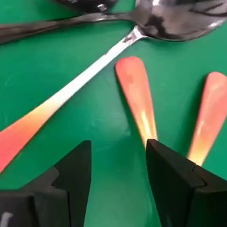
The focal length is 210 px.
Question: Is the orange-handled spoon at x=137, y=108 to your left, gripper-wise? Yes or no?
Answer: No.

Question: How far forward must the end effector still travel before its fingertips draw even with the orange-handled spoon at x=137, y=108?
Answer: Approximately 0.7in.

